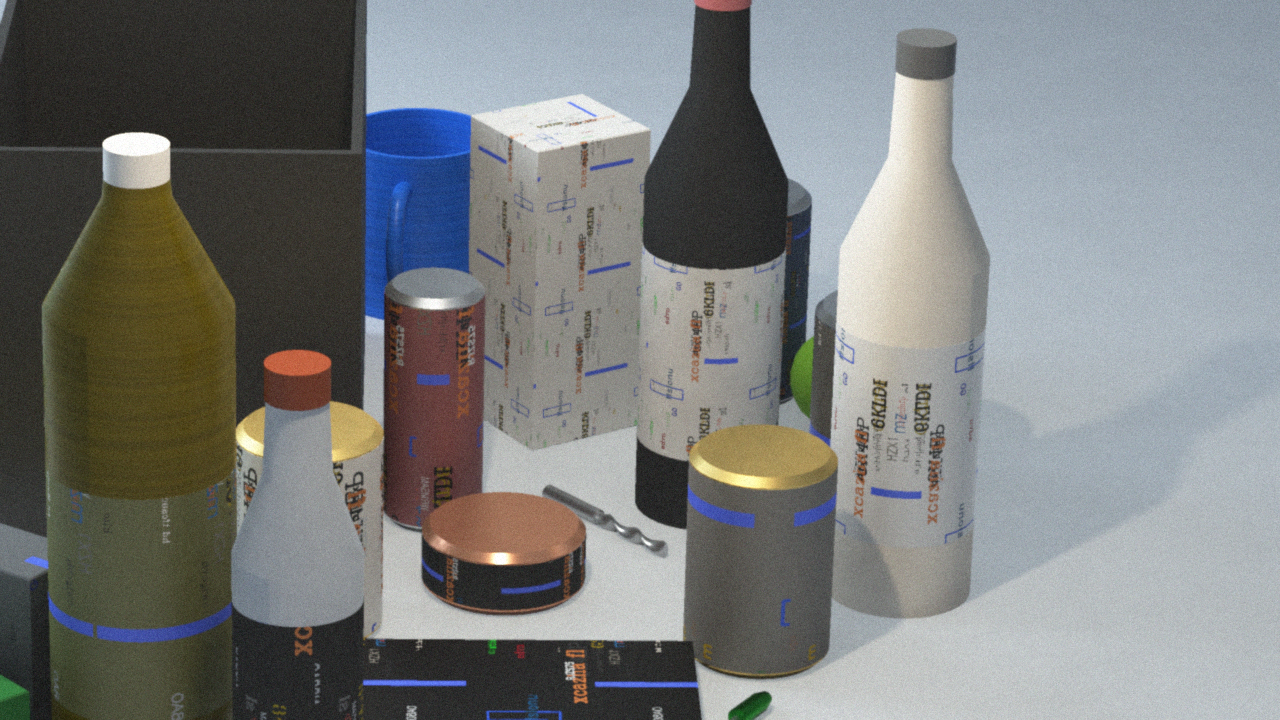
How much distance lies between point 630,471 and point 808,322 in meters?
0.251

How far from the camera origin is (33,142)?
260.0 centimetres

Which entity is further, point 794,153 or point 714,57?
point 794,153

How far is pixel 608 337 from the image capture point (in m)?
2.510

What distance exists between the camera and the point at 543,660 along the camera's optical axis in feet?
7.315

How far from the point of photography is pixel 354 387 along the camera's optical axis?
2.349 m

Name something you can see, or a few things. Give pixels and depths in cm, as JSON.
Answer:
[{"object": "box", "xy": [559, 266], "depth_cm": 247.4}, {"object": "bottle", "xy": [297, 563], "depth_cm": 202.0}]

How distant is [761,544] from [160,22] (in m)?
0.565

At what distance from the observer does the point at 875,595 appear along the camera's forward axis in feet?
7.607

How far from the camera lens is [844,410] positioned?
7.537 ft

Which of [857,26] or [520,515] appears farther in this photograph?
[857,26]

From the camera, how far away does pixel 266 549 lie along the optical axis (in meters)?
2.022

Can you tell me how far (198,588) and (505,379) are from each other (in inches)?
18.11

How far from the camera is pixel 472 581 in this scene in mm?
2302

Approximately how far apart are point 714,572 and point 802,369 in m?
0.313

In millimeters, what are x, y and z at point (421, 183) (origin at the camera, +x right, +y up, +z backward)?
(-128, 103, -2644)

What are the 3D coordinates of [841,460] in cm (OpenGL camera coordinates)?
(10.3, -5.1, -230.8)

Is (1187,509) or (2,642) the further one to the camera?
(1187,509)
